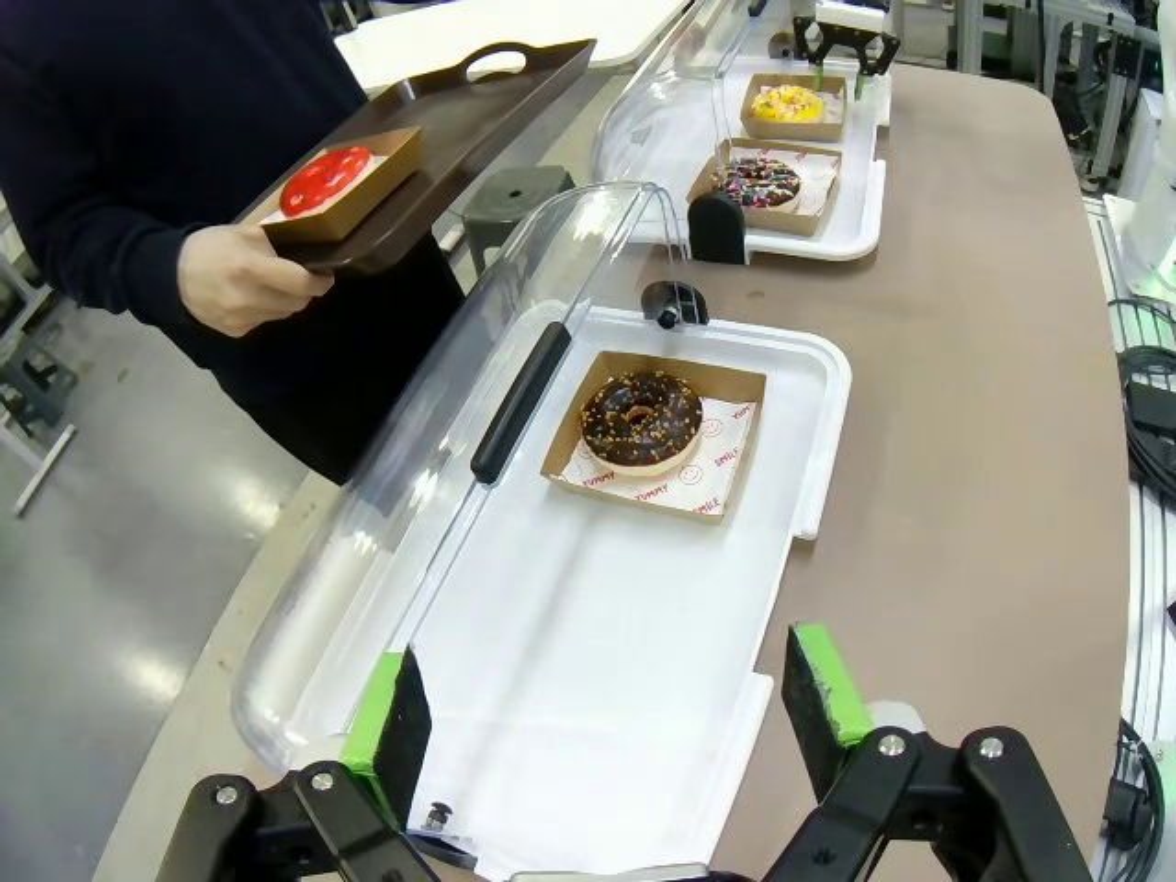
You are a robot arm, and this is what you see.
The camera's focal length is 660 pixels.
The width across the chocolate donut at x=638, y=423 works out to 9.0 cm.
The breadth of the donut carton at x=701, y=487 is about 14.7 cm.
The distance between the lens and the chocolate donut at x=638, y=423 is 49.4 cm.
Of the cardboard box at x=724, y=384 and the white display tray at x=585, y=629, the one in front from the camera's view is the white display tray.
